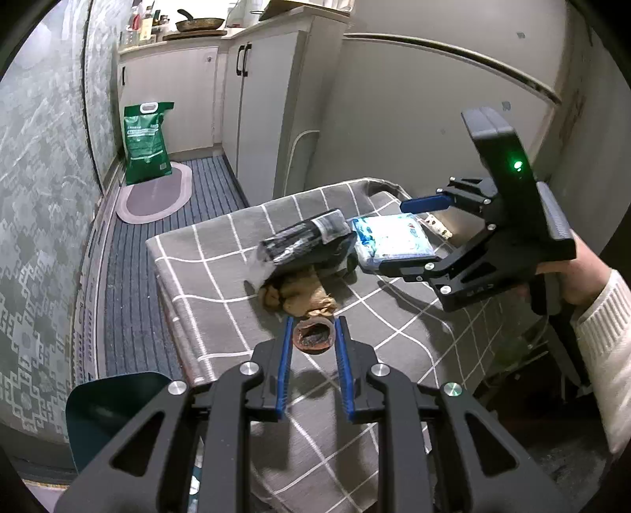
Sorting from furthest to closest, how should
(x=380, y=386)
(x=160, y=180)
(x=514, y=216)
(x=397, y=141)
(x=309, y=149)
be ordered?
(x=160, y=180), (x=309, y=149), (x=397, y=141), (x=514, y=216), (x=380, y=386)

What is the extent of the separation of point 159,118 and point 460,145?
1303 millimetres

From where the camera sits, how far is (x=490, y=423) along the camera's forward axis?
0.147 feet

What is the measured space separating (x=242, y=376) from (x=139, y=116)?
1.350 m

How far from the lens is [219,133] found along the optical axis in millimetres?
1173

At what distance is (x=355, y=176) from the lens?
0.416 metres

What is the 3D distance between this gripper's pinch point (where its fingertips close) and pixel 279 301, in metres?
0.046

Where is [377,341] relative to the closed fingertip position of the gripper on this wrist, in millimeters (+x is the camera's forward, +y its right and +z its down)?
(26, 45, 20)

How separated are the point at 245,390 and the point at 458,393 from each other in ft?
0.231

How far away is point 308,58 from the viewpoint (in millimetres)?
370

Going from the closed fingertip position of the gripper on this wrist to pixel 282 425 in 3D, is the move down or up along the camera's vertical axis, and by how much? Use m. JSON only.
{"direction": "down", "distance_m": 0.050}

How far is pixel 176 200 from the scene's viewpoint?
92.5 centimetres

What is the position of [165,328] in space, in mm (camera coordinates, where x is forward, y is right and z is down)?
(556, -405, 182)

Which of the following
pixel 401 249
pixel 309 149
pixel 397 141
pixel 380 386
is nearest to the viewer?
pixel 380 386

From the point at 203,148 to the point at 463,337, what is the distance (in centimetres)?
146.6

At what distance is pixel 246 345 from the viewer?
0.454ft

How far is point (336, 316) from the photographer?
0.570 ft

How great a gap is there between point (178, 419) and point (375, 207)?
0.889 feet

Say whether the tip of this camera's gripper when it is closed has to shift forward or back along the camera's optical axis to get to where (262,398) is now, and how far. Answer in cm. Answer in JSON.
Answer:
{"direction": "back", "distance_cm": 6.2}

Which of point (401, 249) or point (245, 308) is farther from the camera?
point (401, 249)

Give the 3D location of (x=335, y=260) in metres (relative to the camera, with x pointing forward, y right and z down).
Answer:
(0.175, 0.016, -0.001)

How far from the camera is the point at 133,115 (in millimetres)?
784

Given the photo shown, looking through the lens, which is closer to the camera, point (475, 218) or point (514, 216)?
point (514, 216)

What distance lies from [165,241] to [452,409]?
0.199m

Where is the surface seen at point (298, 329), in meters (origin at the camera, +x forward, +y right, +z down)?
(0.120, -0.008, 0.035)

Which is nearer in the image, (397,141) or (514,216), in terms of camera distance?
(514,216)

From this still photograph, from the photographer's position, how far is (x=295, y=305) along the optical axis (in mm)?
163
